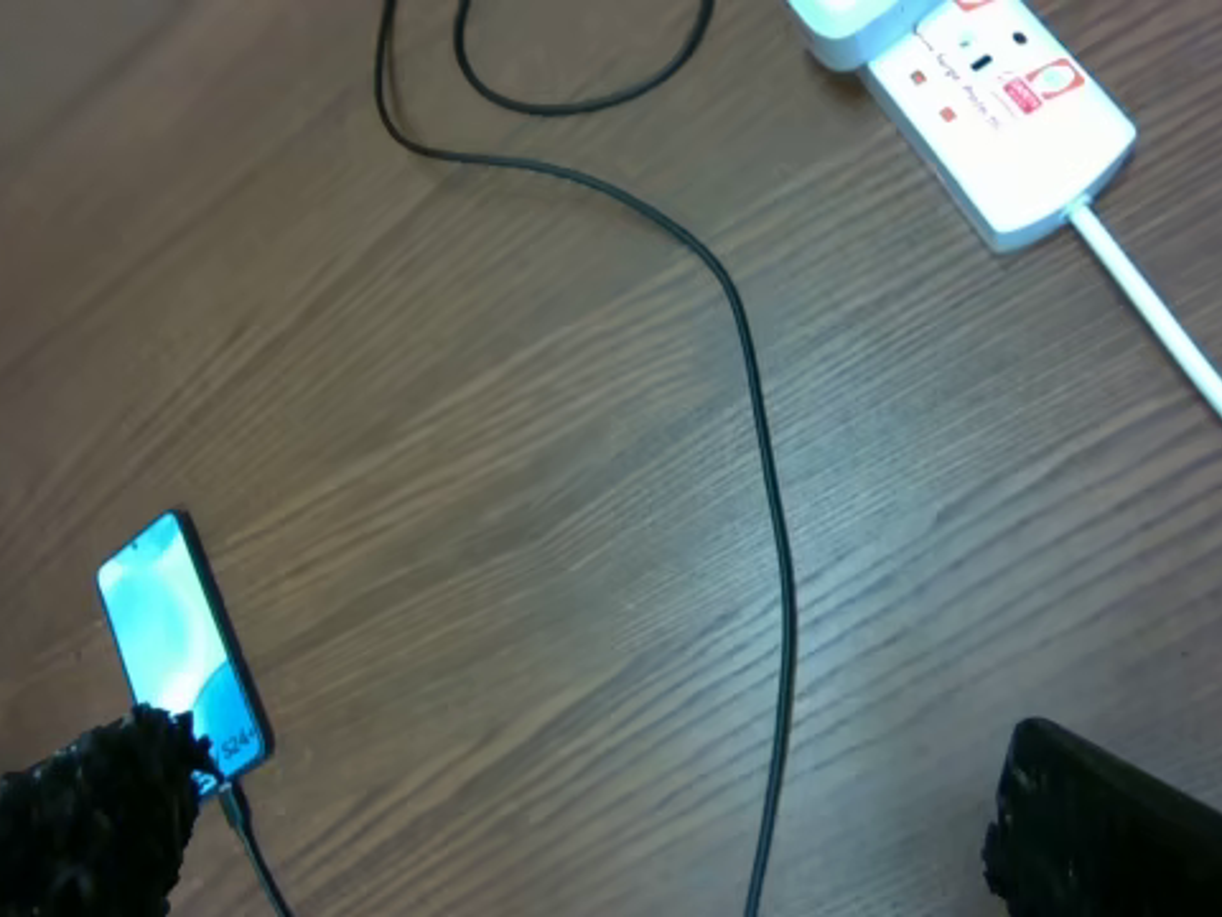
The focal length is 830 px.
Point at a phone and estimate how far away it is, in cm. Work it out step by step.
Position in the image: (161, 597)
Edges: (135, 535), (226, 779)
Span in pixels = √((226 - 135)² + (779 - 535)²) = 260 px
True span ≈ 15.5 cm
Depth = focal length × true span / span in pixels = 830 × 15.5 / 260 = 49.5 cm
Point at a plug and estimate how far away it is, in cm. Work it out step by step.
Position in the image: (1009, 118)
Edges: (935, 168), (1071, 57)
Span in pixels = √((1071 - 935)² + (168 - 57)²) = 176 px
True span ≈ 6.7 cm
Depth = focal length × true span / span in pixels = 830 × 6.7 / 176 = 31.6 cm
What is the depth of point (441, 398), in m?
0.439
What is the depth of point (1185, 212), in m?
0.326
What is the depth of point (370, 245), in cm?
47.5
